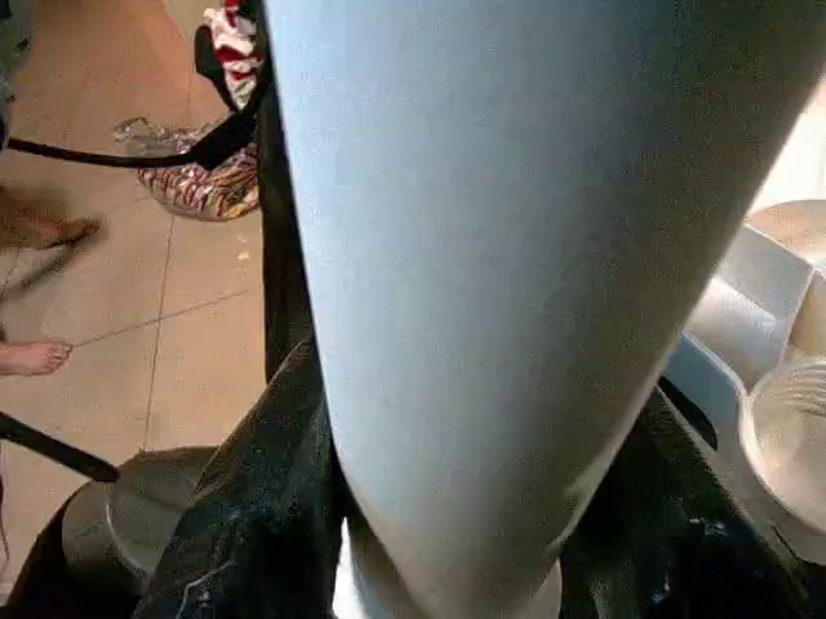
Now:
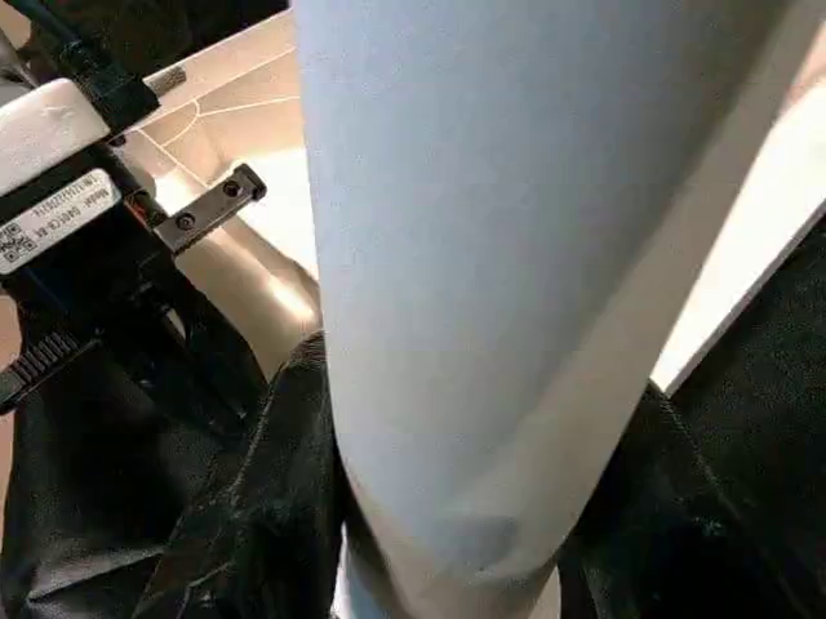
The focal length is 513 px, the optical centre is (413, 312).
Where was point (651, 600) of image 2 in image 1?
on the gripper
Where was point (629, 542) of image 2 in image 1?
on the gripper
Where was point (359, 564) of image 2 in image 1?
on the gripper
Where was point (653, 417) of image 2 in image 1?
on the gripper
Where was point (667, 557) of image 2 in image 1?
on the gripper
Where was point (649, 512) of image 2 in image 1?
on the gripper
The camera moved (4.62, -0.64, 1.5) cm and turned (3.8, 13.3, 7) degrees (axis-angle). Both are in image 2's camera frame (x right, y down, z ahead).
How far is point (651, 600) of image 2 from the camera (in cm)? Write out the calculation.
Same point in image 1: it moves with the camera, so can't triangulate
Depth by eye ≈ 6.8 cm
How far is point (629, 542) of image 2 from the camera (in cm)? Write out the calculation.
Same point in image 1: it moves with the camera, so can't triangulate
Depth by eye ≈ 7.2 cm
